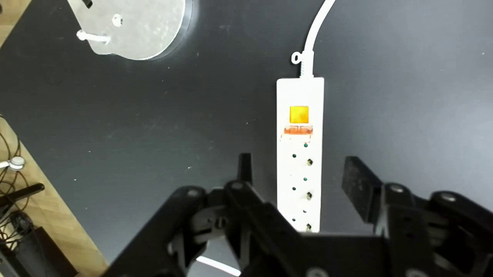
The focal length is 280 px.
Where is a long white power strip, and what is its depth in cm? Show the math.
Pixel: (300, 90)
Endpoints: (276, 113), (322, 116)
Apparent size = √((322 - 276)² + (116 - 113)²) = 46 px
Physical size ≈ 5.5 cm
Depth = focal length × physical size / apparent size = 280 × 5.5 / 46 = 33.5 cm
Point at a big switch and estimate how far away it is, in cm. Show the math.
Pixel: (299, 114)
Endpoints: (289, 114), (308, 114)
Apparent size = 308 - 289 = 19 px
Physical size ≈ 2.2 cm
Depth = focal length × physical size / apparent size = 280 × 2.2 / 19 = 32.4 cm
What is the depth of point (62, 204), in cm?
154.9
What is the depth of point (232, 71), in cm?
36.2
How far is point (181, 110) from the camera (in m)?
0.397
